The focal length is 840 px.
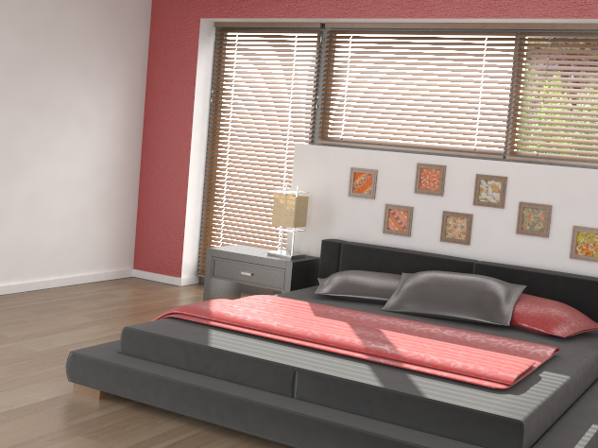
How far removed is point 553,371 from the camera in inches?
143

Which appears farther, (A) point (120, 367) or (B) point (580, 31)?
(B) point (580, 31)

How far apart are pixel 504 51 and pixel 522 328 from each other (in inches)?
77.4

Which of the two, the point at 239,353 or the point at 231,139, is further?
the point at 231,139

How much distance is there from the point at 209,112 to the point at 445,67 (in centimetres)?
200

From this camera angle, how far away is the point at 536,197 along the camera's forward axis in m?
5.13

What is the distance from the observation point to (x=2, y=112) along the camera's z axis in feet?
18.4

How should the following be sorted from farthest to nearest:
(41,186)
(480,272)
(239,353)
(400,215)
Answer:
(41,186)
(400,215)
(480,272)
(239,353)

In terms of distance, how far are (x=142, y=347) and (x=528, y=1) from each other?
323 cm

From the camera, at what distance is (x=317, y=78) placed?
6214mm

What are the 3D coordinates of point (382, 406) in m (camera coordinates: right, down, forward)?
(0.31, 0.69, 3.17)

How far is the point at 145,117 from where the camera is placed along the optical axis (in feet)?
22.3

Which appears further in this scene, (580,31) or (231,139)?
(231,139)

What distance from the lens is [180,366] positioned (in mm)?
3653

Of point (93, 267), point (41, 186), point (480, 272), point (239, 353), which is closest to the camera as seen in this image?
point (239, 353)

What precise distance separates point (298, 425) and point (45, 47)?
3.76 m

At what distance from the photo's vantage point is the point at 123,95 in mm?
6568

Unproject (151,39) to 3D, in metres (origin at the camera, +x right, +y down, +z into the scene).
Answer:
(-1.19, -1.49, 6.73)

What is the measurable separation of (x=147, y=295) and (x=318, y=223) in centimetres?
138

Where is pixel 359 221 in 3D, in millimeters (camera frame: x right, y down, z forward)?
(415, -17, 5747)

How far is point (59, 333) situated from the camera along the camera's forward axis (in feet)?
15.9

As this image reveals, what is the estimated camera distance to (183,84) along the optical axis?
659 cm

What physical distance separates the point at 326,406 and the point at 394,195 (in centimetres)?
254
